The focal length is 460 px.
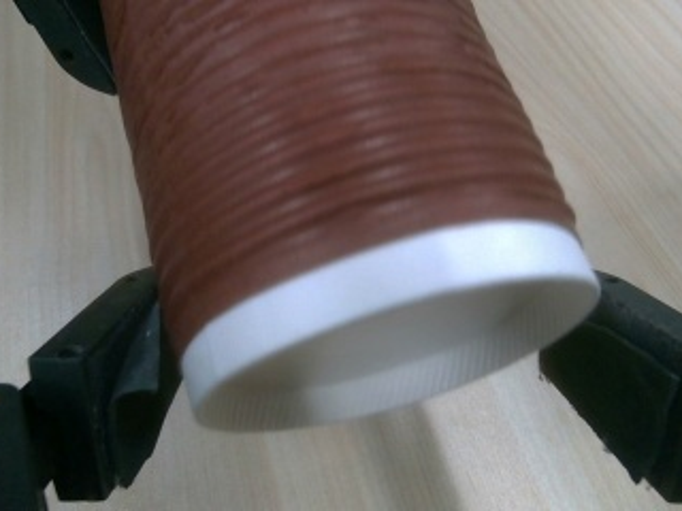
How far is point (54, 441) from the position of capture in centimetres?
6.2

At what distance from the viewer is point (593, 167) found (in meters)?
0.20

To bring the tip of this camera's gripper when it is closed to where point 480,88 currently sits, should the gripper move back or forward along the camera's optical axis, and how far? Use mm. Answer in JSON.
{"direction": "back", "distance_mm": 50}

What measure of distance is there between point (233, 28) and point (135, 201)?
0.16 m

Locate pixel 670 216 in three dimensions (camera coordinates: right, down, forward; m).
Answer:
(0.132, -0.016, 0.192)

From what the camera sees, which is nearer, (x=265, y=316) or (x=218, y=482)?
(x=265, y=316)

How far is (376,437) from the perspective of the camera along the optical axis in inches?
6.20

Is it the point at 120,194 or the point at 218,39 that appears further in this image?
the point at 120,194

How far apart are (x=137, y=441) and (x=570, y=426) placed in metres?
0.14

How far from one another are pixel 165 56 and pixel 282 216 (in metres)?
0.03

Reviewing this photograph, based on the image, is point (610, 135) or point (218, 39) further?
point (610, 135)

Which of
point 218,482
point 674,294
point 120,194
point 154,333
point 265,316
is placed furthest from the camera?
point 120,194

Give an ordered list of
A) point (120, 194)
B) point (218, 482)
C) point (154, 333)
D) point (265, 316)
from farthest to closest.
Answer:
point (120, 194) → point (218, 482) → point (154, 333) → point (265, 316)

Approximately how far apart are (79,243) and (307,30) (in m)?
0.17

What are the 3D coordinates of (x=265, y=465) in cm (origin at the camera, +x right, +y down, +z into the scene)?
(-2.5, 7.0, 15.4)

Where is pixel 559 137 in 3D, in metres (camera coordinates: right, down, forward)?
(0.097, -0.052, 0.209)

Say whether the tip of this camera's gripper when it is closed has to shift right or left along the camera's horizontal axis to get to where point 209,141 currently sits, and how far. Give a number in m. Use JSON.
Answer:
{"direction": "left", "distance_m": 0.020}

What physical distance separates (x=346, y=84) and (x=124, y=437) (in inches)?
2.31

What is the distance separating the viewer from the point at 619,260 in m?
0.18

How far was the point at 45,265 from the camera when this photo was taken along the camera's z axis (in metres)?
0.19

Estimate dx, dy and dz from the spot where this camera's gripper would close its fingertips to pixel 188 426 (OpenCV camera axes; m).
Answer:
(-0.057, 0.053, 0.046)

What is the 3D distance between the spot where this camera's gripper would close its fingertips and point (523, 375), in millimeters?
88

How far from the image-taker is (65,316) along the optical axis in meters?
0.18

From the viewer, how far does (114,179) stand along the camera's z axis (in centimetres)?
20.3

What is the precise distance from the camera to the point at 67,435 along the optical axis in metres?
0.06

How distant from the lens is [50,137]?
0.21 meters

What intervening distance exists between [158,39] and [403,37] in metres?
0.04
